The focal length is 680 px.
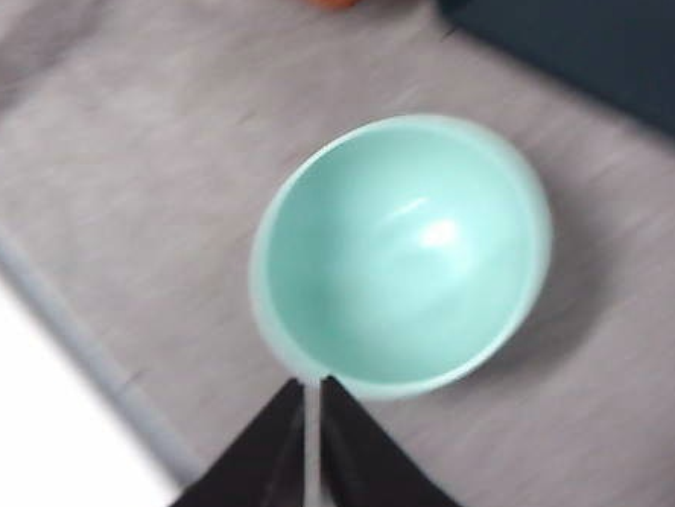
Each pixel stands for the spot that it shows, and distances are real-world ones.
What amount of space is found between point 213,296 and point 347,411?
0.27 metres

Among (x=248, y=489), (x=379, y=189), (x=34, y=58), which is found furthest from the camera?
(x=34, y=58)

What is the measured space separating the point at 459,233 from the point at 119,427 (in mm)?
197

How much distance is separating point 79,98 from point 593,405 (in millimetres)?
361

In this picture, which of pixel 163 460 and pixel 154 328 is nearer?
pixel 163 460

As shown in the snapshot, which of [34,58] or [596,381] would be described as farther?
[34,58]

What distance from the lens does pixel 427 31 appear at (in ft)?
1.27

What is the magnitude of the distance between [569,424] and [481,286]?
0.219 ft

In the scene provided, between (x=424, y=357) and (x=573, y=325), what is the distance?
67mm

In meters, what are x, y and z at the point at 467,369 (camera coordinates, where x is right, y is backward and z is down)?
(0.046, -0.246, 0.041)

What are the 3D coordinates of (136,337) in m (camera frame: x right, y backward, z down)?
(-0.108, -0.366, 0.045)

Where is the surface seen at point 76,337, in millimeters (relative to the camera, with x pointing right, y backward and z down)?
(-146, -380, 47)

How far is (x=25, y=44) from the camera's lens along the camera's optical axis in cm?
48.8

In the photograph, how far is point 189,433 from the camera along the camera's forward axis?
337mm

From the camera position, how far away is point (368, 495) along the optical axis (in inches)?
3.24

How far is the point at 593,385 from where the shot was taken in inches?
11.57

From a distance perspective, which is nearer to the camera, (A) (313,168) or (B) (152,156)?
(A) (313,168)

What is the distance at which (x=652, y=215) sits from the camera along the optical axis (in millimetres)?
313

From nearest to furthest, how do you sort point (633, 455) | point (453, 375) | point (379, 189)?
1. point (453, 375)
2. point (633, 455)
3. point (379, 189)

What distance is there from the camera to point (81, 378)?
36.9 centimetres

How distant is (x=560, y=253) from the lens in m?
0.32

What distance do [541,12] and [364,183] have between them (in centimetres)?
14.2

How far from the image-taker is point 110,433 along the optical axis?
1.149 ft
